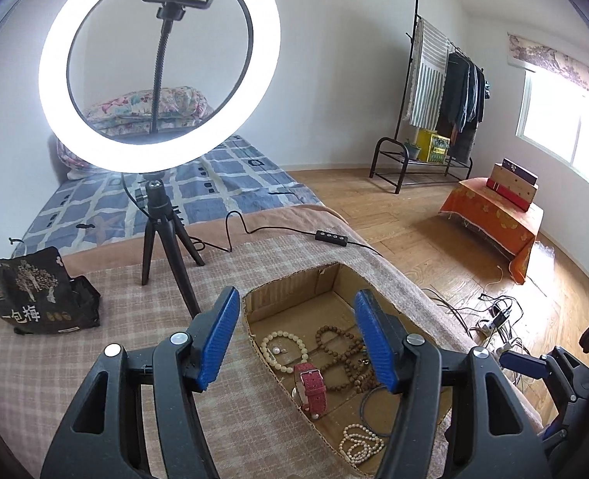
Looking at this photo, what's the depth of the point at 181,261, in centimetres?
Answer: around 29.0 centimetres
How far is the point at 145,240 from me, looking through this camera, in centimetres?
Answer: around 29.4 centimetres
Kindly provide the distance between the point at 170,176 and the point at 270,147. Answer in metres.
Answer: around 1.003 metres
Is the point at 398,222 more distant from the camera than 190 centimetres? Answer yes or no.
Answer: no
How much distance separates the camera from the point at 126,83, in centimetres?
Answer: around 88.8 centimetres
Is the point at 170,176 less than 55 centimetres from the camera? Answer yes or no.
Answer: no
